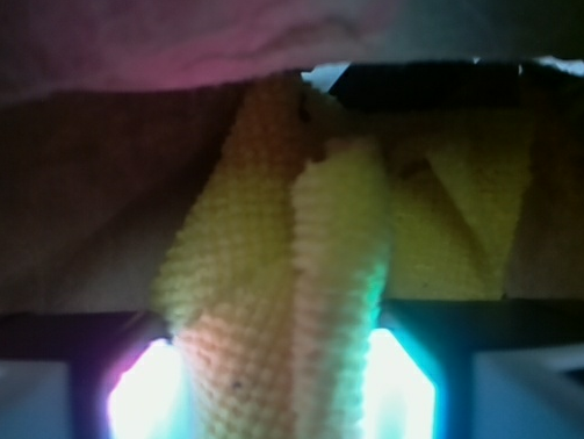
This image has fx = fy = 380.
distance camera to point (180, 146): 0.070 m
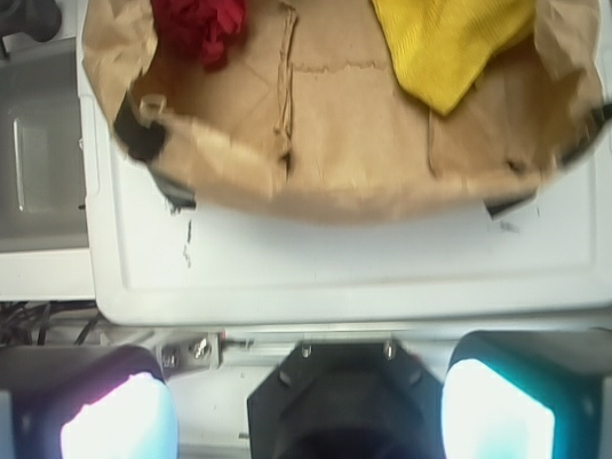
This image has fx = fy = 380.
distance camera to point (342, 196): 0.149 m
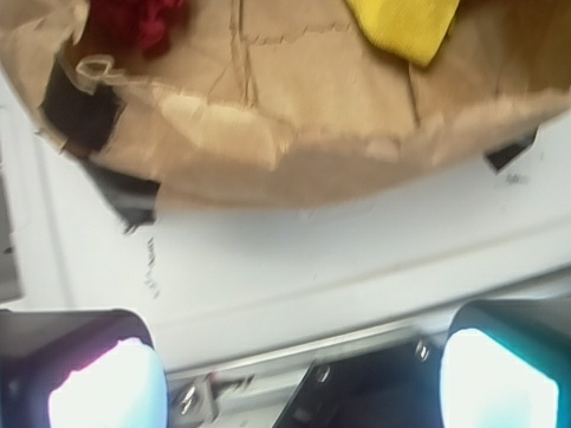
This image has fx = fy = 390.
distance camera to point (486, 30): 0.244 m
